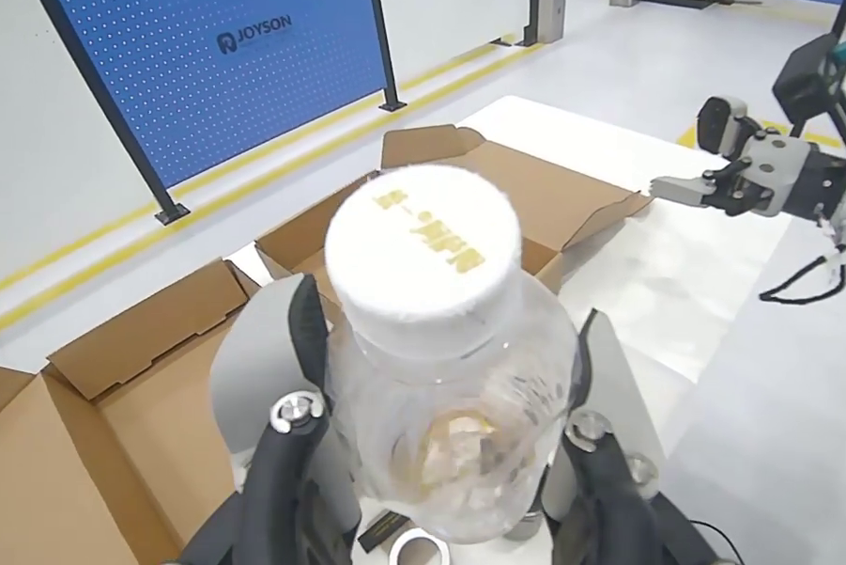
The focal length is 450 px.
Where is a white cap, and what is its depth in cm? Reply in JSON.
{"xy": [422, 253], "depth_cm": 7.8}
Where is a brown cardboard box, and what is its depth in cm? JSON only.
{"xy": [559, 204], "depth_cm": 63.4}
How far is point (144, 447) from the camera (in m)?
0.447
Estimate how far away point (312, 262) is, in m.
0.625
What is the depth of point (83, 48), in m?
1.654
